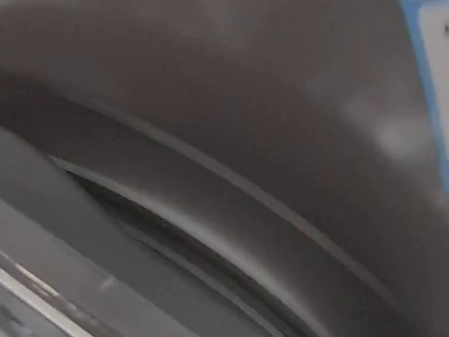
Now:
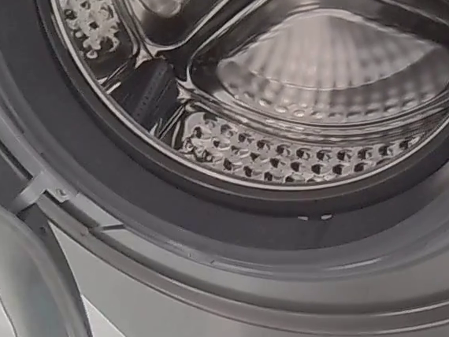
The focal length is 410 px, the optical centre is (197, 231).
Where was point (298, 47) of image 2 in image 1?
hidden
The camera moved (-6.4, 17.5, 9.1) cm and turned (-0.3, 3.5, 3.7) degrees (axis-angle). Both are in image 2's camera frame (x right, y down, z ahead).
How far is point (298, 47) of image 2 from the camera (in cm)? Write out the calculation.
Same point in image 1: hidden, so can't triangulate
Estimated depth ~ 44.9 cm
